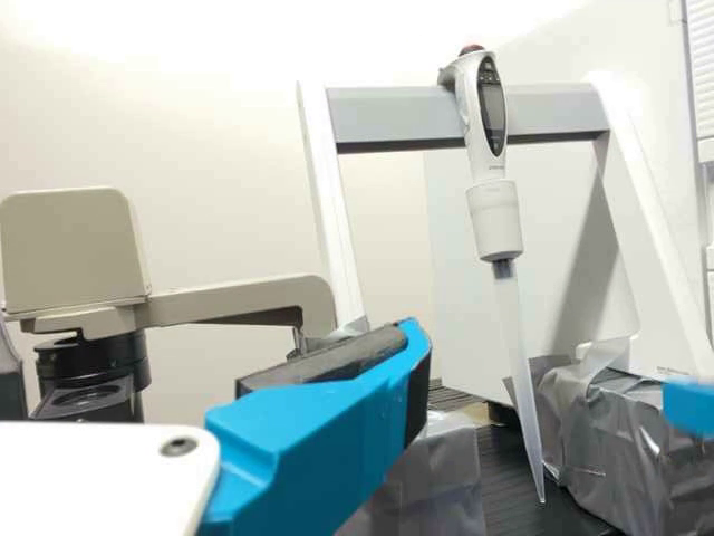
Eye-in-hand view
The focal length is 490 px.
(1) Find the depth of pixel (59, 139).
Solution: approx. 103.8 cm
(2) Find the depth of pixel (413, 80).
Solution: approx. 123.5 cm
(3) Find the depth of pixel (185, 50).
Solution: approx. 110.5 cm
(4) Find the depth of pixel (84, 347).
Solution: approx. 29.0 cm
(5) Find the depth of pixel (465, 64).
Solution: approx. 40.6 cm
